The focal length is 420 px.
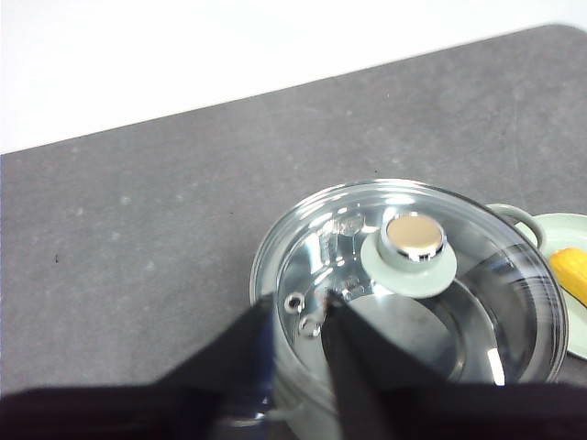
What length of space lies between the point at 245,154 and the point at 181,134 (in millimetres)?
135

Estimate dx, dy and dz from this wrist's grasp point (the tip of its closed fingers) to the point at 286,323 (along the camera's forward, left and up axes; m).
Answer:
(0.208, 0.011, -0.057)

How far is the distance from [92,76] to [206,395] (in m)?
0.753

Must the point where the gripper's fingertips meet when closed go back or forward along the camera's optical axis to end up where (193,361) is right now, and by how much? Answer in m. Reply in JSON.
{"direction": "back", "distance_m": 0.045}

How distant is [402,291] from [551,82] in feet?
2.384

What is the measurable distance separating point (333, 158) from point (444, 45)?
45.5cm

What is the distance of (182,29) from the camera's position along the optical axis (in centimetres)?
68.6

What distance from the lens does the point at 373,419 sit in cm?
7.1

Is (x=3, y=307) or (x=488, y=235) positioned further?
(x=3, y=307)

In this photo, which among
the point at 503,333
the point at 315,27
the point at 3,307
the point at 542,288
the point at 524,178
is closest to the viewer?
the point at 542,288

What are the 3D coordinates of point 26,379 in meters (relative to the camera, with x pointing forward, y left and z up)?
(0.442, 0.290, -0.169)

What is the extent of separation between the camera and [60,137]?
738 mm

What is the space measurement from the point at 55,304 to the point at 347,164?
444 mm

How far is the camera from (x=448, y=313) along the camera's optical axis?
43.7cm

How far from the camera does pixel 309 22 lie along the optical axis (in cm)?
75.8

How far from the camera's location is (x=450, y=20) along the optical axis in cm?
88.5

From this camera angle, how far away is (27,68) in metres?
0.643

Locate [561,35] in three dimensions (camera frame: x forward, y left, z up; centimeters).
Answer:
(94.4, -59.2, 42.1)

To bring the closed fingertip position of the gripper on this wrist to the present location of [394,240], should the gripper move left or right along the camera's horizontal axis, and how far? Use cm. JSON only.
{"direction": "right", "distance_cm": 6.7}

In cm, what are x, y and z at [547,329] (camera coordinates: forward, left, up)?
(32.1, -18.9, -8.4)

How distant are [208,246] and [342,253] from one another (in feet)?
0.705

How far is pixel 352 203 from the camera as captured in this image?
0.412 metres

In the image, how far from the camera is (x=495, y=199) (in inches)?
23.28

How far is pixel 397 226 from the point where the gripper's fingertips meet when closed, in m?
0.187

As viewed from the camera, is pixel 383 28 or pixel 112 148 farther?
pixel 383 28

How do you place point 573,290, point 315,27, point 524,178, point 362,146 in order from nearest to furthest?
point 573,290 → point 524,178 → point 362,146 → point 315,27

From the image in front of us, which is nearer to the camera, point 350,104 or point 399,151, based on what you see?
point 399,151
